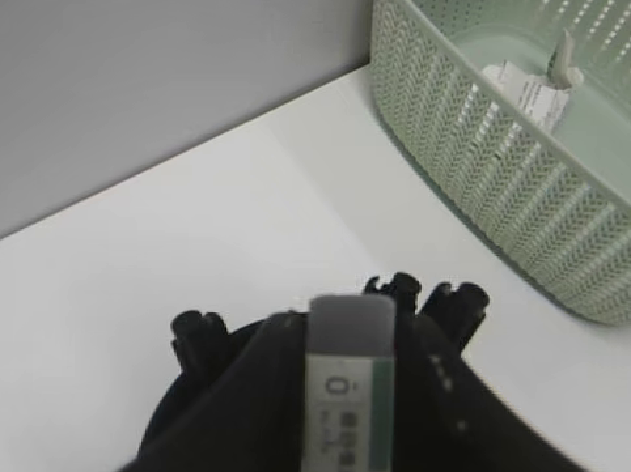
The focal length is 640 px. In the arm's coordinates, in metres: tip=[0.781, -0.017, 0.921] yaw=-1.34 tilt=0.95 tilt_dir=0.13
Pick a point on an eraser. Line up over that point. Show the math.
Eraser: at (351, 416)
Where the gripper would land: (346, 358)
Offset right in the image ≈ -0.001 m
Offset up in the image ≈ -0.013 m
Image right, in the arm's axes = (cos(yaw), sin(yaw)) = (cos(-1.34), sin(-1.34)) = (0.229, -0.973)
Image up, in the arm's axes = (-sin(yaw), cos(yaw)) = (0.973, 0.229)
Move = offset right × image right + offset up × image up = -0.001 × (0.229, -0.973) + (-0.013) × (0.973, 0.229) = (-0.013, -0.002) m
Goal = tip + move = (0.781, -0.017) + (-0.013, -0.002) = (0.768, -0.019) m
Length of the move = √((-0.013)² + (-0.002)²) = 0.013 m
Already lined up (within 0.02 m)? 0.013 < 0.02, so yes
